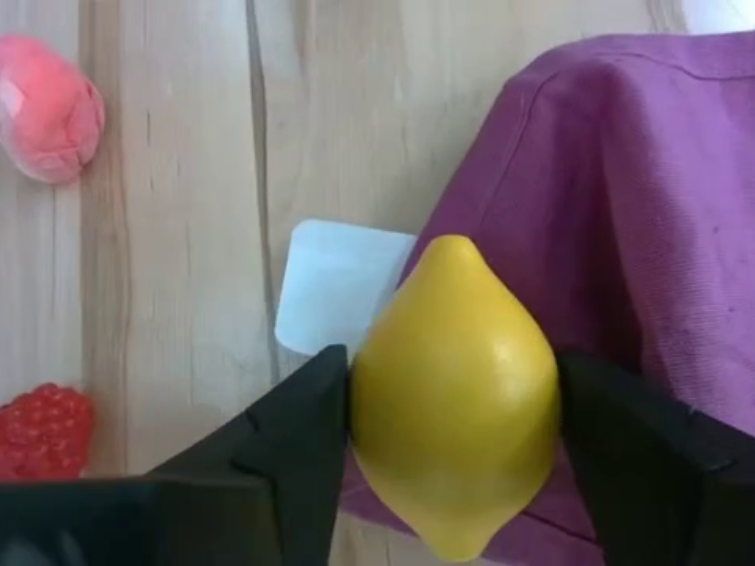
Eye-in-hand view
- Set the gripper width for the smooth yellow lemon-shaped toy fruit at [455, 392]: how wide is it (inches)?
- 1.7 in
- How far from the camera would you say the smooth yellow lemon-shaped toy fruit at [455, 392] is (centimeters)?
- 8.7 cm
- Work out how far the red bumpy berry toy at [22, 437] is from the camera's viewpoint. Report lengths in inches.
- 4.0 in
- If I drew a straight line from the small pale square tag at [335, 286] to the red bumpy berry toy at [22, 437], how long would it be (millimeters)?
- 71 mm
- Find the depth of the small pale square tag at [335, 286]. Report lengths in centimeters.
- 12.7 cm
